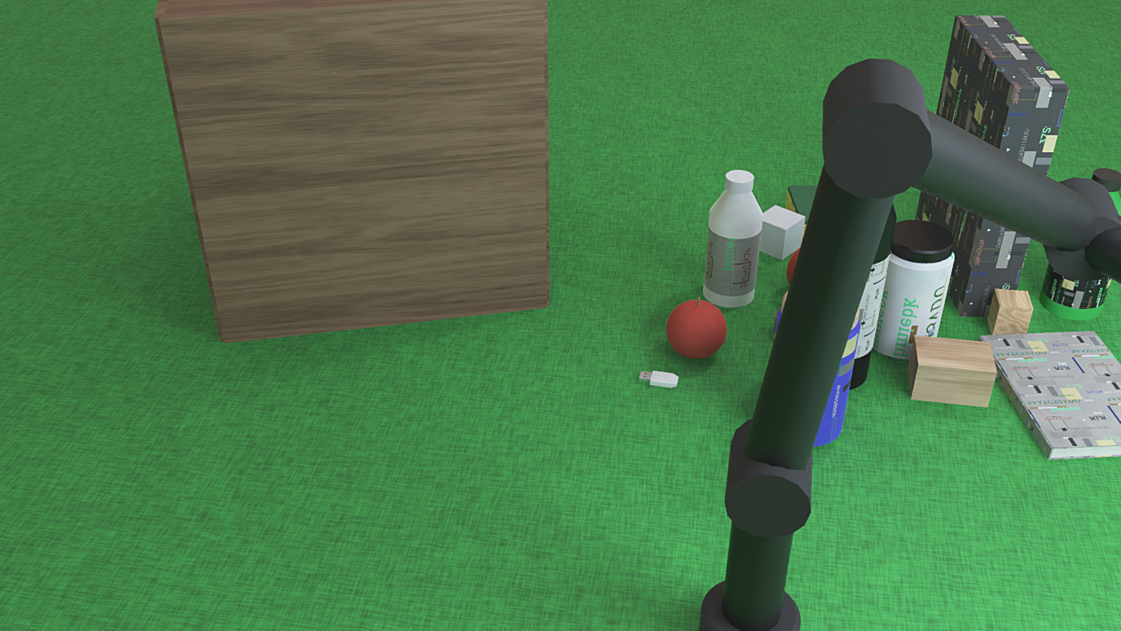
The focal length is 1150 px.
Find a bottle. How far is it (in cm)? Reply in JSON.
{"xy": [733, 243], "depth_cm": 125.3}
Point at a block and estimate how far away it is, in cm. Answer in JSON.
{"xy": [1010, 312], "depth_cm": 123.0}
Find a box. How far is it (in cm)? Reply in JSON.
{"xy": [1006, 117], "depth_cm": 114.8}
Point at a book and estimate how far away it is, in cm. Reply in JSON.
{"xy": [1062, 391], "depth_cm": 114.9}
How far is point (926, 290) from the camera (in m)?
1.160
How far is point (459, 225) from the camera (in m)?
1.218
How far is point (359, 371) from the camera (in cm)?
120.1
